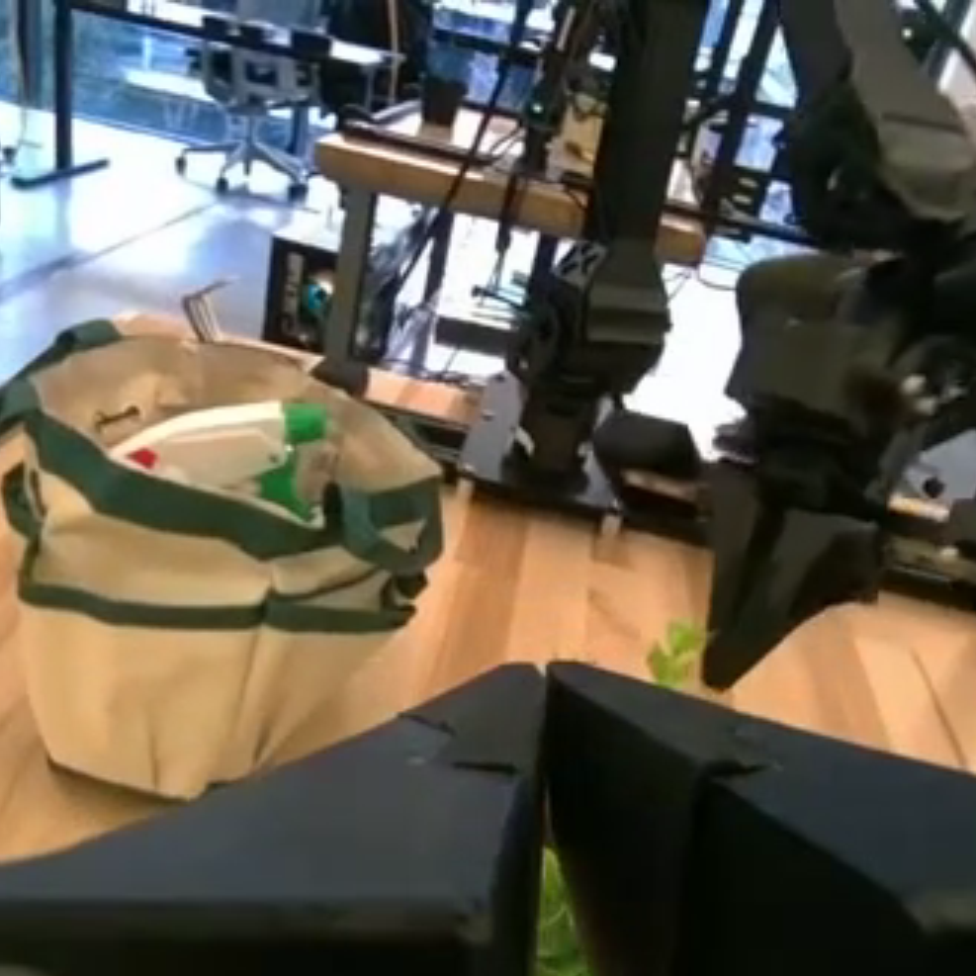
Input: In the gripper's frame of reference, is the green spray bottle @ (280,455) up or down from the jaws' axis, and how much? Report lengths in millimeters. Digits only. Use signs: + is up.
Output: -37
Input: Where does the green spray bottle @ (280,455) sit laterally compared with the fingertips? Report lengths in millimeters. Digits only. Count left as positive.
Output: +77
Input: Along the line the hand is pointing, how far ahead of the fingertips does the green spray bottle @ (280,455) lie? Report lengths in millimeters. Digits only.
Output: 252
